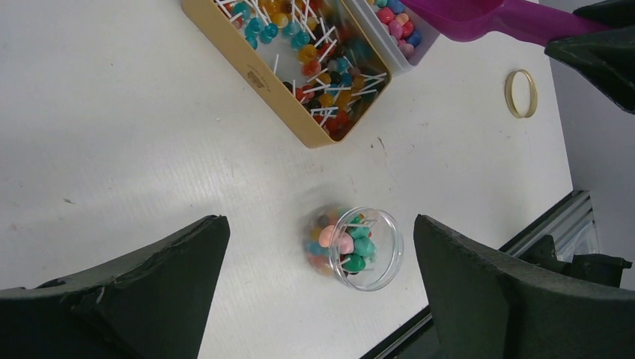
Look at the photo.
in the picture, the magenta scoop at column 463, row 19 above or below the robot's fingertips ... above
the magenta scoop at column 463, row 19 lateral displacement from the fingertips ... right by 0.12 m
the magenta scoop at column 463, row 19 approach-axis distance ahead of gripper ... 0.21 m
